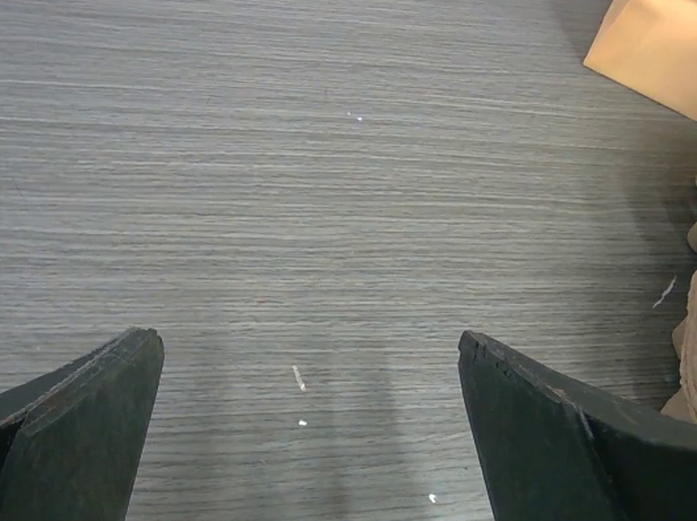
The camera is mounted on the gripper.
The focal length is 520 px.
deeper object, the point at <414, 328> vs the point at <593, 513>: the point at <414, 328>
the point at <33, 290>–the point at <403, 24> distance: 25.9 centimetres
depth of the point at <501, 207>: 26.7 centimetres
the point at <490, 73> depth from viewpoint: 31.8 centimetres
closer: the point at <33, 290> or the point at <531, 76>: the point at <33, 290>
